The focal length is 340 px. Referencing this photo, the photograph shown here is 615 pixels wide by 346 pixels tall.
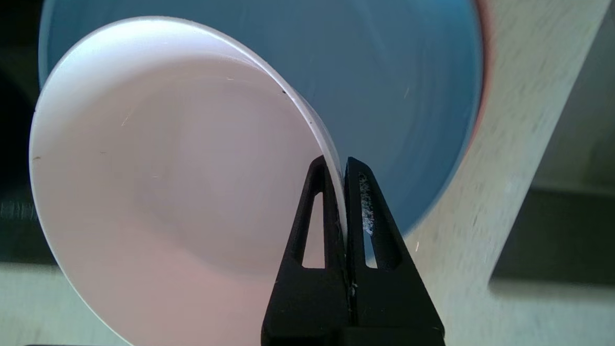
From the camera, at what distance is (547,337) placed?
30.4 cm

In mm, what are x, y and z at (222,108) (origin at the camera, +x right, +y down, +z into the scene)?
(-44, -33, 175)

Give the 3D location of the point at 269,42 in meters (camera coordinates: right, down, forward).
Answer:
(-0.021, -0.074, 0.194)

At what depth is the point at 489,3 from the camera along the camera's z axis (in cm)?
20.3

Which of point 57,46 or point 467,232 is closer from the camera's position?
point 57,46

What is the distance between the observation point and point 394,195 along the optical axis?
0.702 feet

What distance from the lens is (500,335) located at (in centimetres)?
29.5

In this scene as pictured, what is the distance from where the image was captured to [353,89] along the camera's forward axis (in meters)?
0.20

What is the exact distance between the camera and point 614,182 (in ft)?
0.85

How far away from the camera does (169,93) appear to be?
174 millimetres

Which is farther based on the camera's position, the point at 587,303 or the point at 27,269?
the point at 587,303

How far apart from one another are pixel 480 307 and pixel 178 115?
0.28 m

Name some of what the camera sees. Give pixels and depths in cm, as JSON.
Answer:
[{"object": "pale pink bowl", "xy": [176, 197], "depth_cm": 18.6}, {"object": "grey-blue plate", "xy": [402, 81], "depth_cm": 20.2}]

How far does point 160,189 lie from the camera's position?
0.18m

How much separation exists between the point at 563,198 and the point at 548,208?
13 mm

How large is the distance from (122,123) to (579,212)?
1.064 ft

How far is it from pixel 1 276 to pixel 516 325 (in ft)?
1.31
